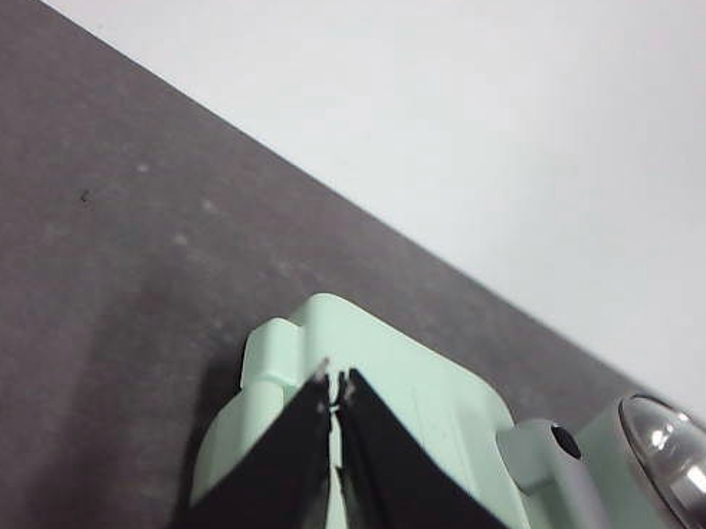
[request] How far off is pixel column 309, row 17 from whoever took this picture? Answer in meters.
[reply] ~0.661 m
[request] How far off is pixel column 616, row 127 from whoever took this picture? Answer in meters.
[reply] ~0.762 m
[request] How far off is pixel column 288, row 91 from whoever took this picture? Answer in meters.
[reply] ~0.705 m
